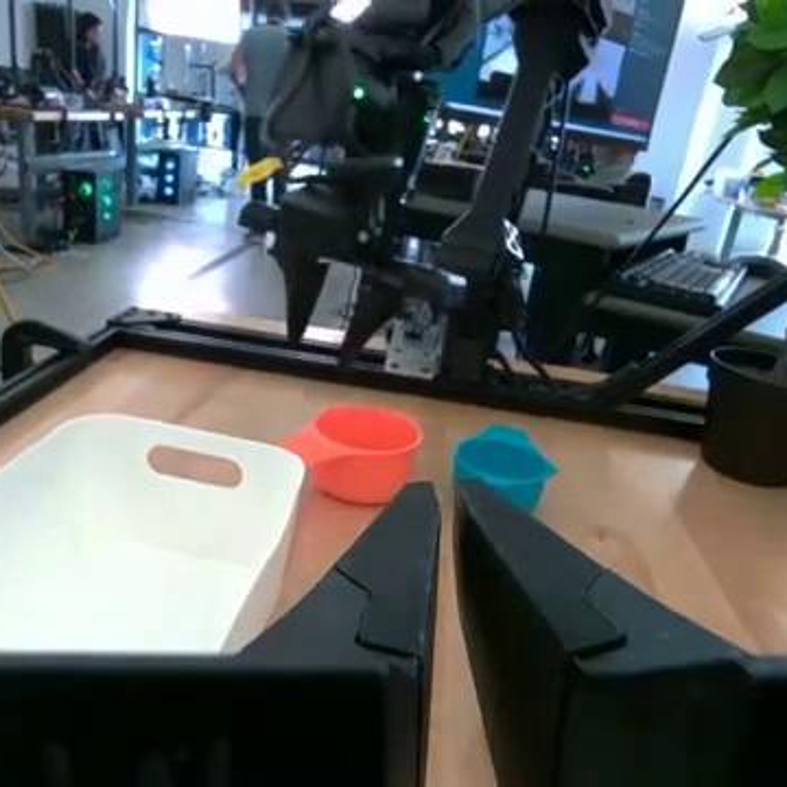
(1) To tow the blue cup @ 499,460 farther from the orange cup @ 379,462, which way should the robot drag it, left or right?
Solution: right
(2) If I want a cropped picture showing the blue cup @ 499,460 without the orange cup @ 379,462, should I cut from the right or left side?
Solution: left
